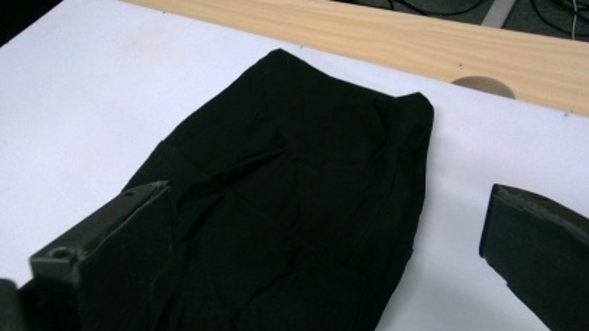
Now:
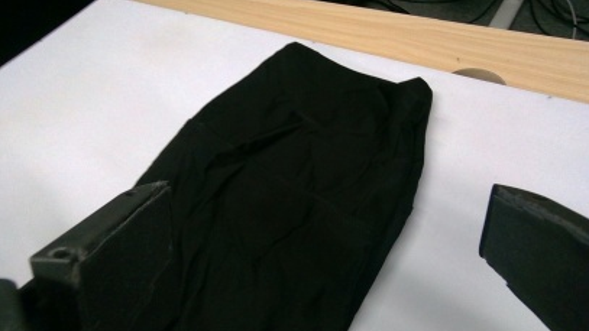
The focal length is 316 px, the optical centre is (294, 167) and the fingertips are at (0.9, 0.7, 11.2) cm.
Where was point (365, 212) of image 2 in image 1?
[359, 259]
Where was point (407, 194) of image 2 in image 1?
[406, 235]
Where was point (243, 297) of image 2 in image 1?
out of view
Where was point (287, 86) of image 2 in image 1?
[271, 100]
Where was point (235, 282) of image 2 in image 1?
out of view
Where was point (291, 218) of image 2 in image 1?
[275, 265]
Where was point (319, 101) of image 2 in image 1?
[306, 120]
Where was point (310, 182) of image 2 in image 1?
[296, 220]
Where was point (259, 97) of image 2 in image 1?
[240, 114]
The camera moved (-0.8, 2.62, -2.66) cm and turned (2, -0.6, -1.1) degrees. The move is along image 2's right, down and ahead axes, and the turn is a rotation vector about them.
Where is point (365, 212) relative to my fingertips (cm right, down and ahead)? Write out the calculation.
In image 1: (359, 259)
Lens distortion: small
Without the rotation = (359, 259) rotated by (-2, 0.6, 1.1) degrees = (361, 273)
Shift in y = 273 - 212 = 61 px
Pixels from centre = 273 - 167 = 106 px
Depth = (focal length * move down - pixels from centre * move ahead) / shift = (316 * 2.62 - 106 * (-2.66)) / 61 = (827.92 - (-281.96)) / 61 = 1109.88 / 61 = 18.2 cm
Right of the camera = (x - centre x) * depth / focal length = (365 - 294) * 18.2 / 316 = 4.1 cm
Down from the camera = (y - centre y) * depth / focal length = (212 - 167) * 18.2 / 316 = 2.6 cm
From the fingertips = (right, down, depth) - fingertips = (4.1, 2.6, 18.2) - (0.9, 0.7, 11.2) = (3.2, 1.9, 7.0) cm
Between the fingers? no
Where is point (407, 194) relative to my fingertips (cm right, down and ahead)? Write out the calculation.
In image 1: (406, 235)
Lens distortion: small
Without the rotation = (406, 235) rotated by (-2, 0.6, 1.1) degrees = (409, 249)
Shift in y = 249 - 194 = 55 px
Pixels from centre = 249 - 167 = 82 px
Depth = (focal length * move down - pixels from centre * move ahead) / shift = (316 * 2.62 - 82 * (-2.66)) / 55 = (827.92 - (-218.12)) / 55 = 1046.04 / 55 = 19.0 cm
Right of the camera = (x - centre x) * depth / focal length = (407 - 294) * 19.0 / 316 = 6.8 cm
Down from the camera = (y - centre y) * depth / focal length = (194 - 167) * 19.0 / 316 = 1.6 cm
From the fingertips = (right, down, depth) - fingertips = (6.8, 1.6, 19.0) - (0.9, 0.7, 11.2) = (5.9, 0.9, 7.8) cm
Between the fingers? no
